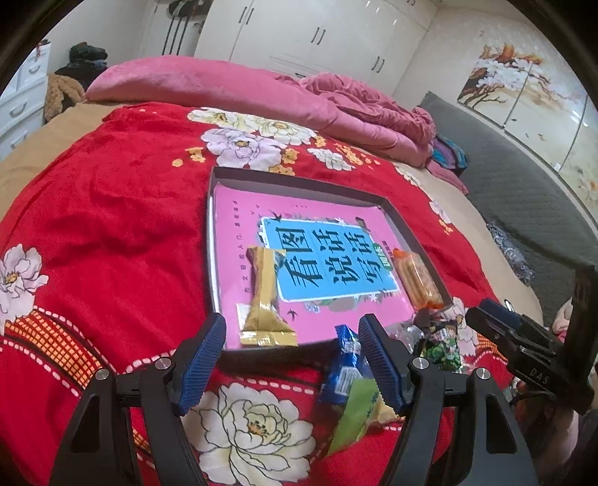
Question: I want to know how far the gold wafer bar at [265, 296] is from the green packet at [358, 411].
Answer: The gold wafer bar at [265, 296] and the green packet at [358, 411] sit about 4.3in from each other.

Question: Am I right that the spot at pixel [124, 166] is closer to the camera than the gold wafer bar at [265, 296], or not? (yes/no)
Answer: No.

Question: For this image, determine the depth of the spot at pixel [388, 318].
Answer: The distance between the lens and the spot at pixel [388, 318] is 9.7in.

Question: which is deeper the spot at pixel [352, 237] or the green packet at [358, 411]
Answer: Seen from the camera, of the spot at pixel [352, 237] and the green packet at [358, 411] the further one is the spot at pixel [352, 237].

Question: Tell me if the blue wrapper at [344, 372] is farther away than the spot at pixel [187, 406]. (yes/no)
Answer: Yes.

